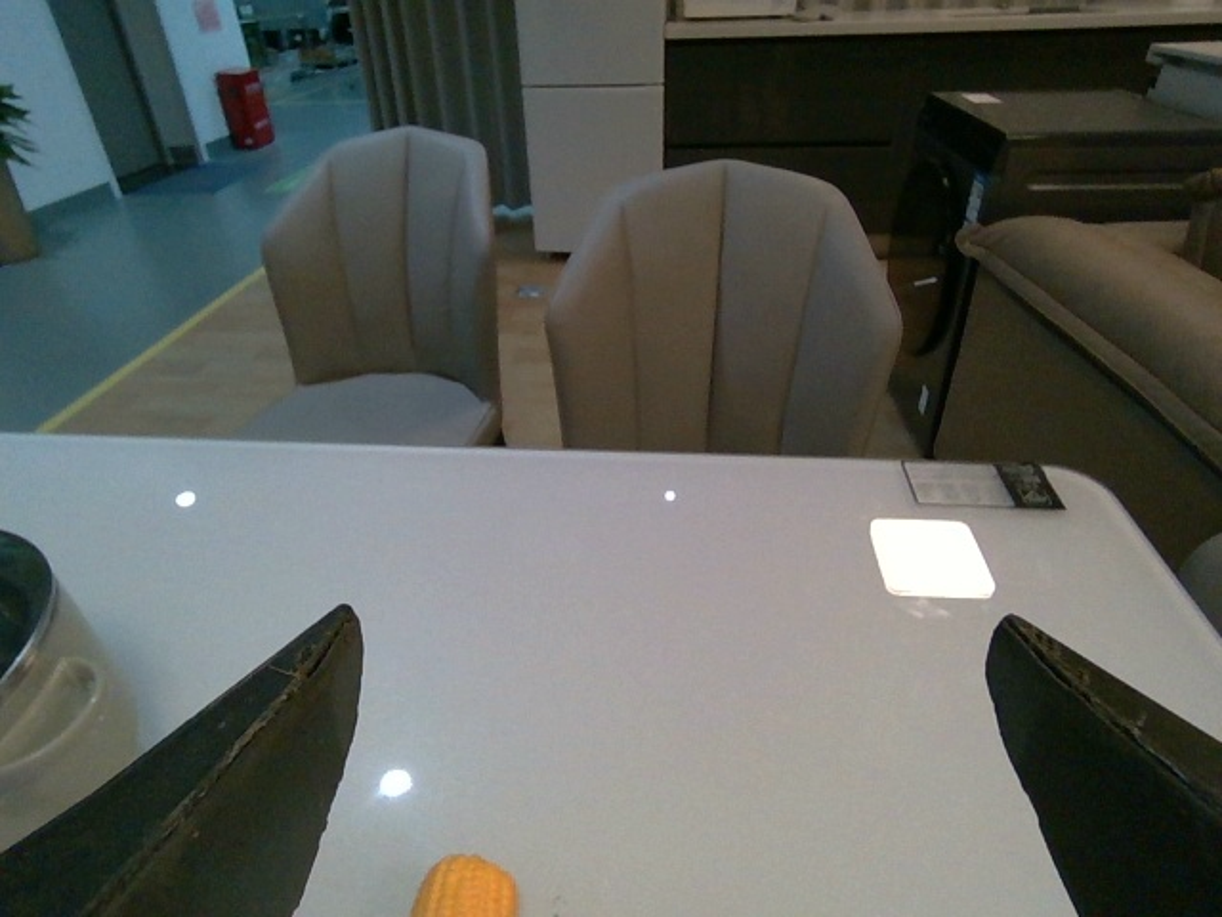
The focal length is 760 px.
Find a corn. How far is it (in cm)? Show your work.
Position in the image: (464, 887)
Edges: (421, 885), (514, 885)
Apparent size = 514 - 421 = 93 px
Actual size ~ 4.6 cm
Depth = focal length * actual size / apparent size = 760 * 4.6 / 93 = 37.6 cm
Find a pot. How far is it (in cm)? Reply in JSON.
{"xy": [65, 698], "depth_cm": 39.1}
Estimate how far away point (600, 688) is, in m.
0.547
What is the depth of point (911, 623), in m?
0.600
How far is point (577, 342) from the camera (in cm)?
96.8
